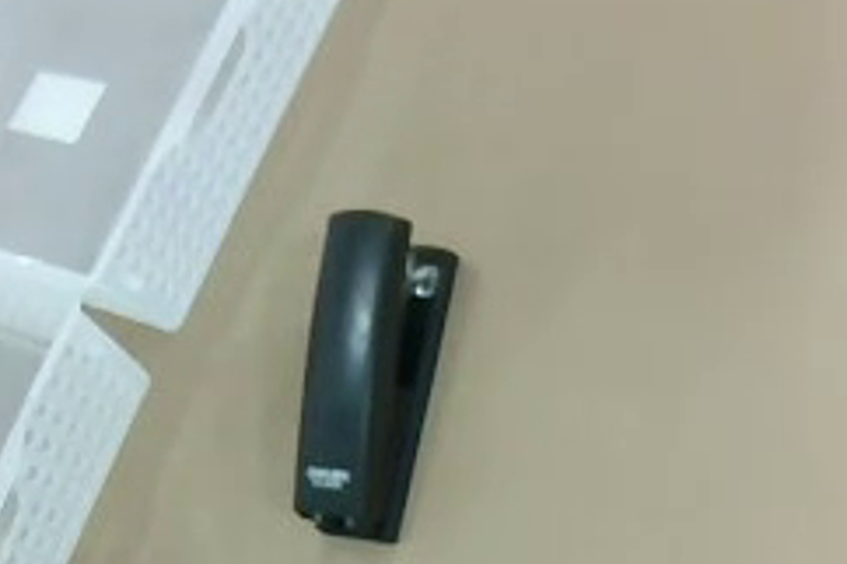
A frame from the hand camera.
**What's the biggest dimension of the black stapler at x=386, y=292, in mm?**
116 millimeters

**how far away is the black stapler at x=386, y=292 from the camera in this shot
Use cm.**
44.9 centimeters

